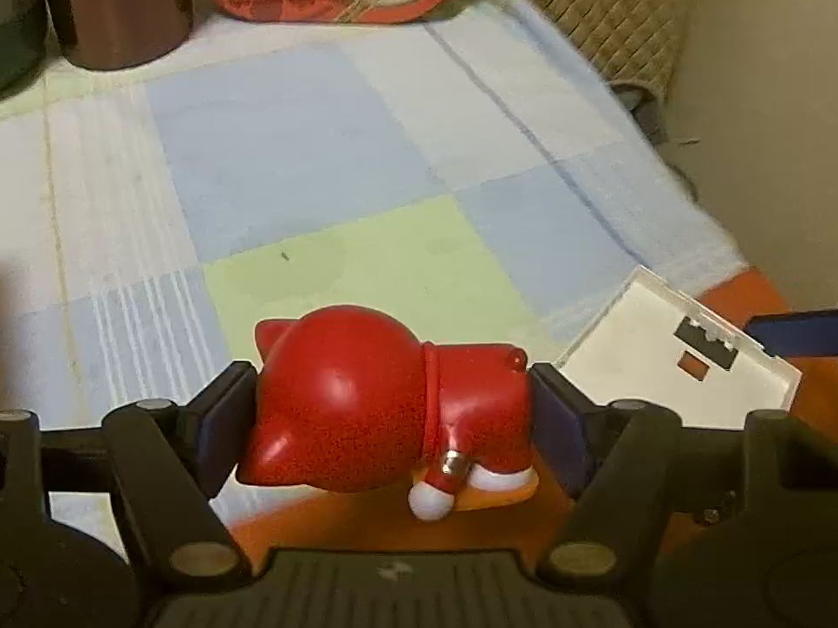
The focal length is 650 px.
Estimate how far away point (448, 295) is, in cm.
32.8
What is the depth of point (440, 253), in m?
0.346
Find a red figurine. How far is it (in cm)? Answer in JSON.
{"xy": [360, 403], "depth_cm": 12.9}
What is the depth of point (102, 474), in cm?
8.7
